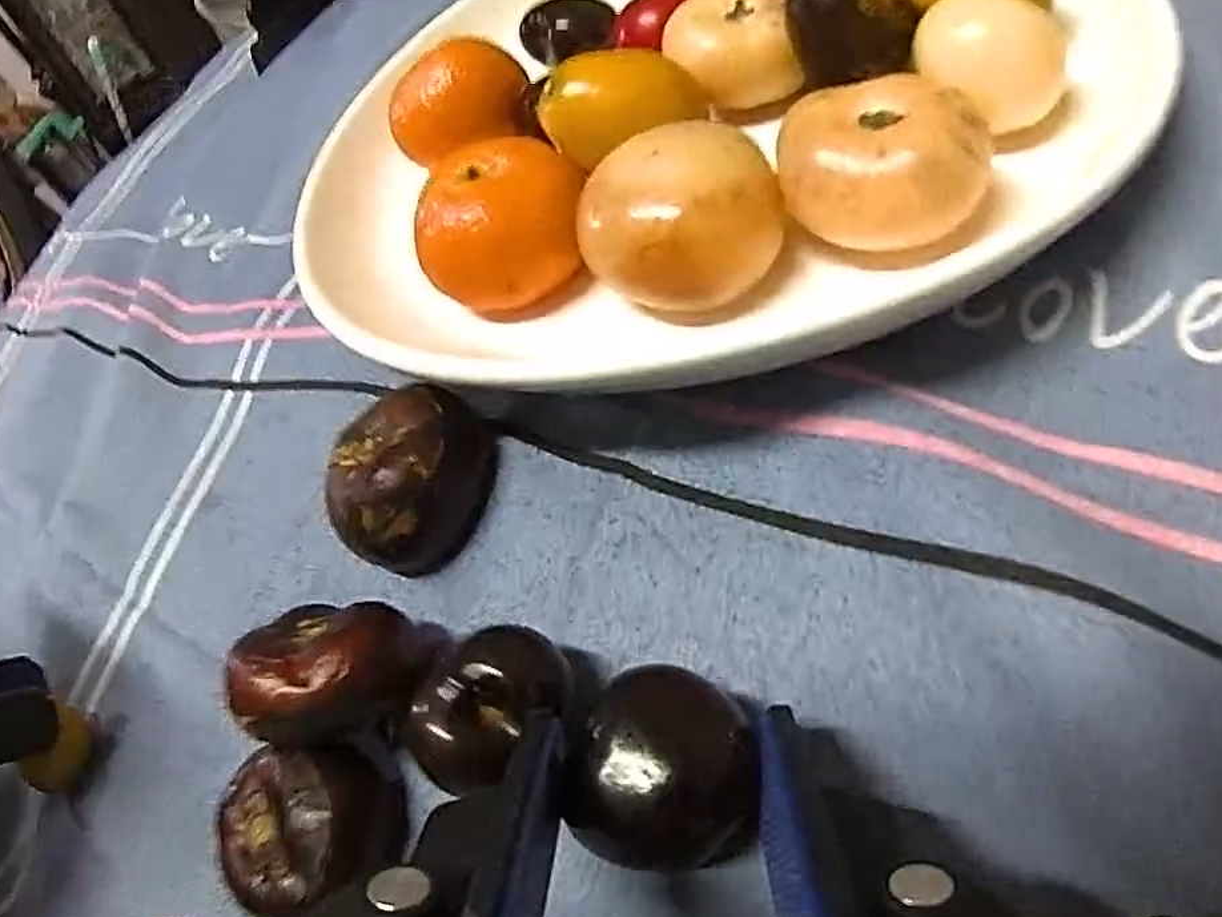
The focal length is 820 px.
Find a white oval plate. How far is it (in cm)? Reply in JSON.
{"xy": [396, 308], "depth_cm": 20.0}
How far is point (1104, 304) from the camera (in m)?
0.147
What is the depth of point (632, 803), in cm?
11.0
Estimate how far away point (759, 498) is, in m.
0.155
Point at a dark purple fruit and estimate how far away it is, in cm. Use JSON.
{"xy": [670, 788], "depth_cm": 11.0}
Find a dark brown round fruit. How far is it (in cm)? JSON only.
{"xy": [308, 819], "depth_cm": 13.8}
